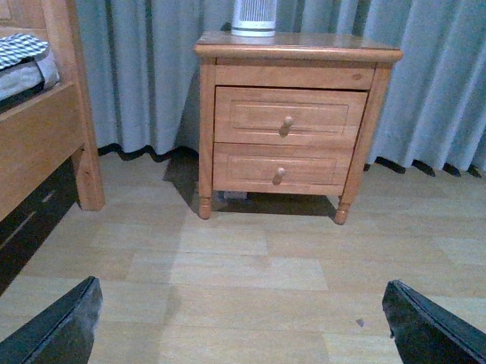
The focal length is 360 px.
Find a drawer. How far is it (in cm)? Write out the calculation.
Location: (322, 119)
Edges: (215, 114), (360, 120)
Size in pixels = √((360 - 215)² + (120 - 114)²) = 145 px
True size ≈ 35.9 cm
Distance = focal length × true size / size in pixels = 360 × 35.9 / 145 = 89.1 cm
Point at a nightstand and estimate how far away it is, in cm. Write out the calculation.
Location: (291, 101)
Edges: (200, 124), (374, 130)
Size in pixels = √((374 - 200)² + (130 - 124)²) = 174 px
True size ≈ 43.4 cm
Distance = focal length × true size / size in pixels = 360 × 43.4 / 174 = 89.8 cm
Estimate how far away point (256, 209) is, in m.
1.14
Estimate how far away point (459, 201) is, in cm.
118.9
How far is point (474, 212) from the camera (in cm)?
113.5
